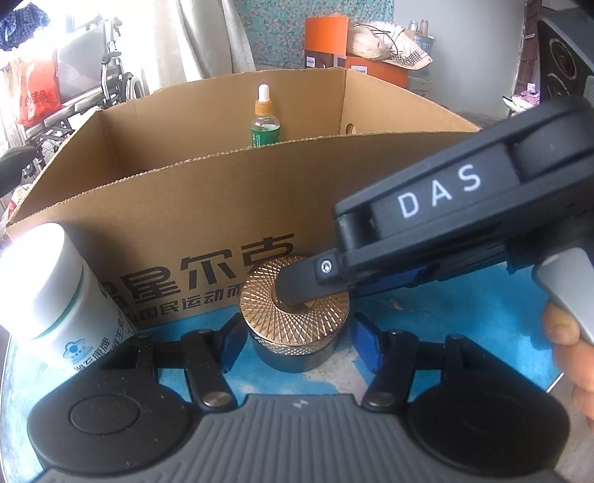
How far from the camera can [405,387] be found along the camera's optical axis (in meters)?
0.065

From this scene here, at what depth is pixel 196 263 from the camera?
150 millimetres

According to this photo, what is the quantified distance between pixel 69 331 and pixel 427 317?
21.7 centimetres

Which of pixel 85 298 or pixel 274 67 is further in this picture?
pixel 274 67

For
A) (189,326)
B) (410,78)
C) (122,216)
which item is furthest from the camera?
(410,78)

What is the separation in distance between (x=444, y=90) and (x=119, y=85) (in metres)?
2.744

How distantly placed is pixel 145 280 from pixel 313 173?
0.366ft

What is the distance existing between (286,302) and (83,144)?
228mm

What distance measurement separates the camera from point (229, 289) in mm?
177

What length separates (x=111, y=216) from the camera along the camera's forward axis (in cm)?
10.7

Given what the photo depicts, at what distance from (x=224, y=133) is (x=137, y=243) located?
0.229 m

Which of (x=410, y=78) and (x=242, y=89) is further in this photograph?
(x=410, y=78)

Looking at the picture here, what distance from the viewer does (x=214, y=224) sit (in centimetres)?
13.6

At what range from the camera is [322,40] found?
116.9 centimetres

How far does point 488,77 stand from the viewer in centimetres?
212.7

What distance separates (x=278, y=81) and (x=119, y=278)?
27.9cm

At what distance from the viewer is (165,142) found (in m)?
0.282

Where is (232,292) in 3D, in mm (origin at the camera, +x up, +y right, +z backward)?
(-26, -44, -181)

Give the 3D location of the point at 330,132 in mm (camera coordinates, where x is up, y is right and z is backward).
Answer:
(169, 45, -360)

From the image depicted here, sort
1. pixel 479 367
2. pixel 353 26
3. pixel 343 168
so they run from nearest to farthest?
pixel 479 367, pixel 343 168, pixel 353 26

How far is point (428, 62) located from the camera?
1.105 meters

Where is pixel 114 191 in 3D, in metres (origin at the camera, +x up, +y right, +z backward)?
(0.027, -0.081, -0.100)
